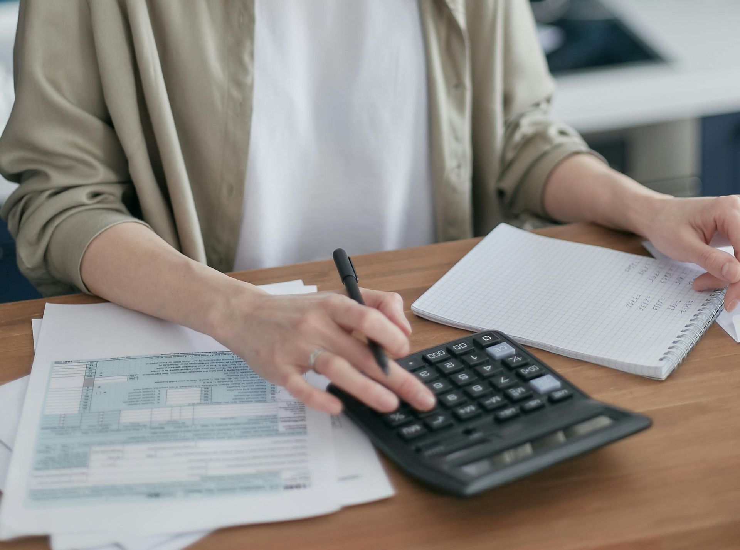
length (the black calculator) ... 172 mm.
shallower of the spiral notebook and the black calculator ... The black calculator.
